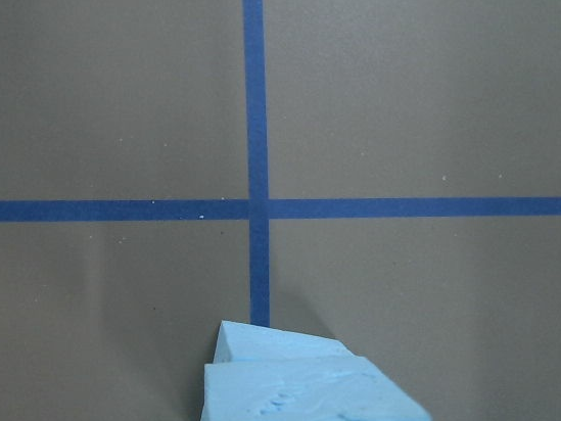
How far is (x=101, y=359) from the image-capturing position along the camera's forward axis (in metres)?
0.226

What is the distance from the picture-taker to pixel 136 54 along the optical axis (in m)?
0.227

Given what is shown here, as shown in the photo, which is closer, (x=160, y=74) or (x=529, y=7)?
(x=160, y=74)

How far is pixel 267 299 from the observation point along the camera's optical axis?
238mm

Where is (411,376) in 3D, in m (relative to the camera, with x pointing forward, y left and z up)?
(0.249, -0.068, -0.087)

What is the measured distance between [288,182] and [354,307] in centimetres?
7.2

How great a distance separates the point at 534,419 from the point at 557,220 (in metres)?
0.110

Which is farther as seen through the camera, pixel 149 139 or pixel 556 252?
pixel 556 252

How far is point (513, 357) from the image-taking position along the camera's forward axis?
0.258m

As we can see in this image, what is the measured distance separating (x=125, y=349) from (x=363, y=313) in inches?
4.73

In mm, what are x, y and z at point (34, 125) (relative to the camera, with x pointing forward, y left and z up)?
(220, 116, 40)

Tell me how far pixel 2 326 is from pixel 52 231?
0.165 ft

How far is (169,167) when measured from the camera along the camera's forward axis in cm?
23.0

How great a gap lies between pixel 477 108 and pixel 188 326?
0.615ft

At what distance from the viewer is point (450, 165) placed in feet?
0.826

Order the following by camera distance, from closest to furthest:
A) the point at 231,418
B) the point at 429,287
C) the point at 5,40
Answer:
the point at 231,418 < the point at 5,40 < the point at 429,287

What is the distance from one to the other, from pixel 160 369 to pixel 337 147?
141 millimetres

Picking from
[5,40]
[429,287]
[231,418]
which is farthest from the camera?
[429,287]

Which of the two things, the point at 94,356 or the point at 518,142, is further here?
the point at 518,142

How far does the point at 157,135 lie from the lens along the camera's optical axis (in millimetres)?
229

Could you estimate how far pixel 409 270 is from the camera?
0.816 ft

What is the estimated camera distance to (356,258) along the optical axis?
0.245 metres

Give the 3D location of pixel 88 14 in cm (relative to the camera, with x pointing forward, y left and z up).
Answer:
(22.3, 9.1, 9.3)
